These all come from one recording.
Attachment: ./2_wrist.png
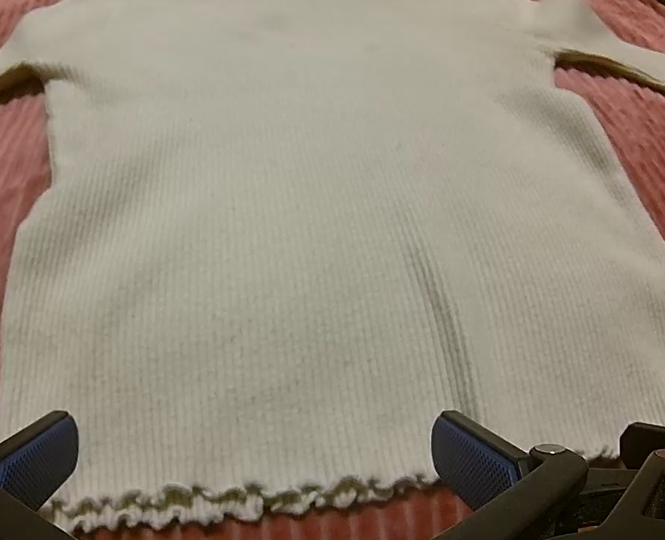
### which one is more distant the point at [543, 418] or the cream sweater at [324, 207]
the cream sweater at [324, 207]

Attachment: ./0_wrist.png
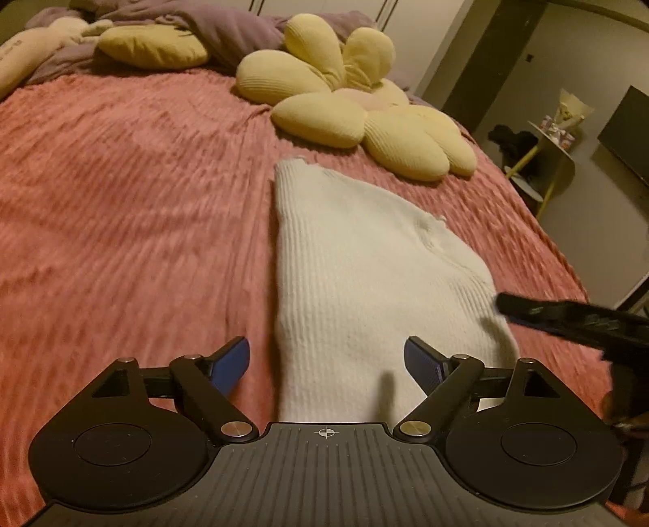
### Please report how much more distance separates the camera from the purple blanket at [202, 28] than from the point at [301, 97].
7.9 centimetres

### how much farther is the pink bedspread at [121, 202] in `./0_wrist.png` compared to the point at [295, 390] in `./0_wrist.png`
9.5 centimetres

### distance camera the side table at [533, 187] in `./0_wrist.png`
187.1 centimetres

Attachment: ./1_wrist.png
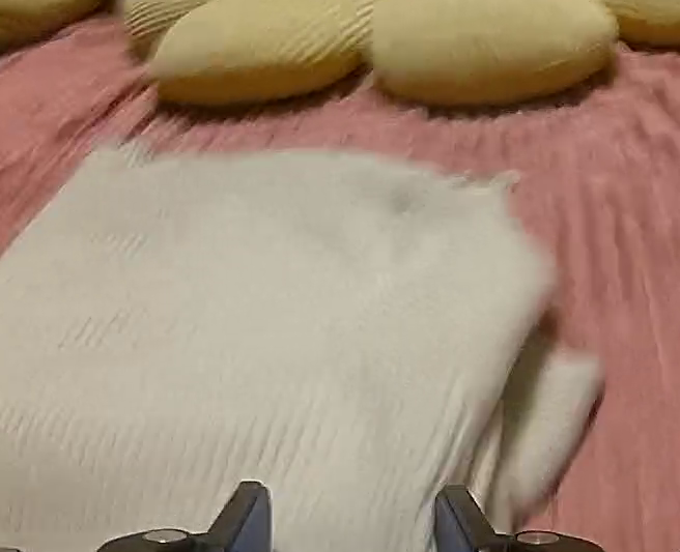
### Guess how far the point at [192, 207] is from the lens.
32.7 centimetres

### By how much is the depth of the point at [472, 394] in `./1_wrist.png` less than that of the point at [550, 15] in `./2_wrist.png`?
27.9 centimetres

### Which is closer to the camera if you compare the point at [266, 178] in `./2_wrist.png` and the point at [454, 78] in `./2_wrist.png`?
the point at [266, 178] in `./2_wrist.png`

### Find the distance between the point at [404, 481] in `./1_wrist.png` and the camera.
17.0 centimetres

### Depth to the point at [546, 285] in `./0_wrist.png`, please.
42.0 centimetres

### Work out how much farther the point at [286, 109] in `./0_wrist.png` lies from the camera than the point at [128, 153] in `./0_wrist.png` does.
11.7 centimetres

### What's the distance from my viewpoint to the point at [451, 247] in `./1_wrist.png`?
26.9 centimetres

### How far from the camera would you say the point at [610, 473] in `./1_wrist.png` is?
21.6 centimetres

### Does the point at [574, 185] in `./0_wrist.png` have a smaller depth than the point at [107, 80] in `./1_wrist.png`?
no

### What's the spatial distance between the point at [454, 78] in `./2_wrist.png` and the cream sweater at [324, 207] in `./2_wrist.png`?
17.9 centimetres

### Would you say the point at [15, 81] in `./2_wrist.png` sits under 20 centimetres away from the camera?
no

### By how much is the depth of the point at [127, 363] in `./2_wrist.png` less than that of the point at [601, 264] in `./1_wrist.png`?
6.0 centimetres

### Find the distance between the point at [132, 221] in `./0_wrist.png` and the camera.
24.7 centimetres

